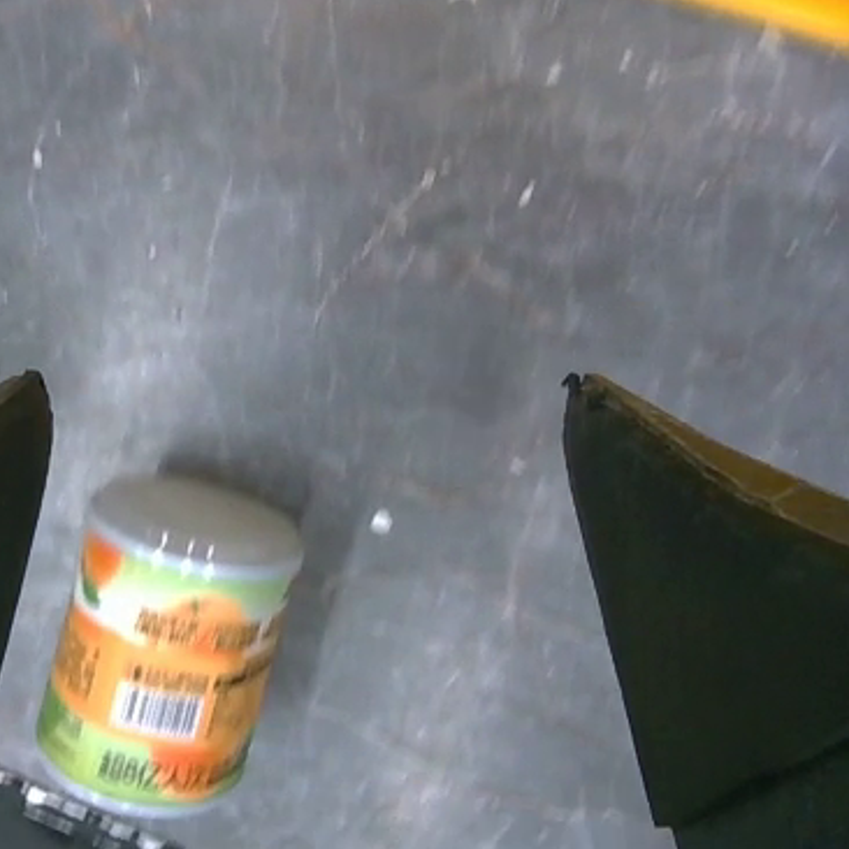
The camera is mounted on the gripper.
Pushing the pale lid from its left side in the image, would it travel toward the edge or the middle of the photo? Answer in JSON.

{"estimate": "the middle"}

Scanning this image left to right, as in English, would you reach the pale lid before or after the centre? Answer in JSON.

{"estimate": "before"}

